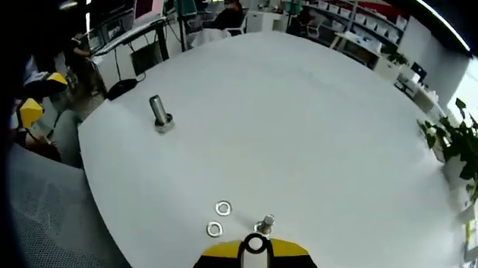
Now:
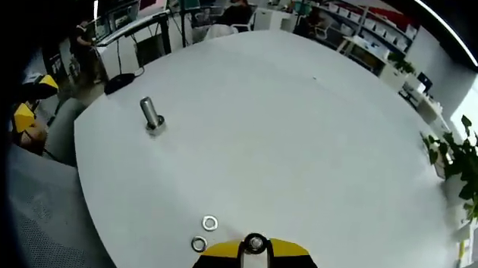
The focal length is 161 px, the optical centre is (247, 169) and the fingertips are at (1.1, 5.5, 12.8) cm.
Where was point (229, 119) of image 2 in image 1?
[233, 115]
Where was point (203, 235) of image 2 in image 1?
[218, 220]
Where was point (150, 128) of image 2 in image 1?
[158, 125]
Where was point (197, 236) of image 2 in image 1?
[212, 222]
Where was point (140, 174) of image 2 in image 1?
[151, 169]
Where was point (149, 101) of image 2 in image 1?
[158, 99]
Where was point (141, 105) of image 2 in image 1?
[150, 103]
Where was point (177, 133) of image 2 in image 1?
[184, 130]
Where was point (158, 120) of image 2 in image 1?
[166, 118]
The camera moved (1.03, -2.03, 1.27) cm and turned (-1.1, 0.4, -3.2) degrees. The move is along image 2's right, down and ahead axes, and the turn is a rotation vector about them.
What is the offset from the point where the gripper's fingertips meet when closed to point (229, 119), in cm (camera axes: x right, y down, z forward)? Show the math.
Match in image 1: (233, 115)
Lens distortion: small
With the camera's turn undone = (233, 115) rotated by (1.1, -0.4, 3.2) degrees = (235, 111)
Shift in y = 111 - 119 = -8 px, too small to triangulate
Depth ≈ 26.3 cm
Right of the camera ≈ -3.1 cm
Down from the camera ≈ -8.5 cm
From the fingertips = (right, down, depth) - fingertips = (-3.1, -8.5, 26.3) - (1.1, 5.5, 12.8) = (-4.2, -14.0, 13.5) cm
Between the fingers? no
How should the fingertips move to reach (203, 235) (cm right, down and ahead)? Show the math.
Match in image 1: (218, 220)
Lens distortion: too large to triangulate
Depth ≈ 17.3 cm
Right of the camera ≈ -5.2 cm
Down from the camera ≈ 7.7 cm
From the fingertips = (right, down, depth) - fingertips = (-5.2, 7.7, 17.3) - (1.1, 5.5, 12.8) = (-6.3, 2.2, 4.5) cm
Between the fingers? no
